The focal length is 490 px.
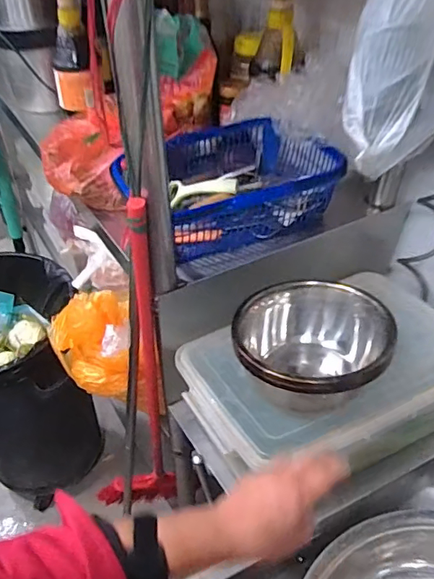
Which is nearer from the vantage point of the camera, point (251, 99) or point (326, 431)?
point (326, 431)

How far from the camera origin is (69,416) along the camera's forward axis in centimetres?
143.0

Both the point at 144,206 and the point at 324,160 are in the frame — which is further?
the point at 324,160

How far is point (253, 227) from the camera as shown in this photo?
2.767 feet

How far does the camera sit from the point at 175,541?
388mm

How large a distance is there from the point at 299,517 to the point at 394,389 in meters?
0.37

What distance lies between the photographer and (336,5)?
3.460 ft

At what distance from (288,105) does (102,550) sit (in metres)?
0.82

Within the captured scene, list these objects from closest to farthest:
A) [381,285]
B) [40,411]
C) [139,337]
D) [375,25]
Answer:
[375,25] → [139,337] → [381,285] → [40,411]

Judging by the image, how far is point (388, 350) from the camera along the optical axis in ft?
2.13

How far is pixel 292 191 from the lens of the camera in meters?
0.84

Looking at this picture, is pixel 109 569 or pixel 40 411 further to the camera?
pixel 40 411

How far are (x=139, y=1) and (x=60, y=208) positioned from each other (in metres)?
0.95

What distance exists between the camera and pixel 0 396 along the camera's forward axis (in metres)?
1.23

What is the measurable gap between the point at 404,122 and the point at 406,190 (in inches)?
12.77

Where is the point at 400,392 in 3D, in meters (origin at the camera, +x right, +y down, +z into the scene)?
(0.270, 0.159, 0.742)

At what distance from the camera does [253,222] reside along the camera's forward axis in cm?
83.8

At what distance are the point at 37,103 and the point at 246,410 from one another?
1.02 meters

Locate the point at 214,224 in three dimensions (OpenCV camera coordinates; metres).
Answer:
(-0.009, -0.093, 0.792)

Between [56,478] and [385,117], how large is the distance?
1373mm

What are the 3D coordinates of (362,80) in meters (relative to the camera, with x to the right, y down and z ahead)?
(0.167, -0.238, 0.662)

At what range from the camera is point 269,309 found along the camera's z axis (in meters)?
0.72

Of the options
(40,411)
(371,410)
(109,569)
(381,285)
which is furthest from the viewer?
(40,411)
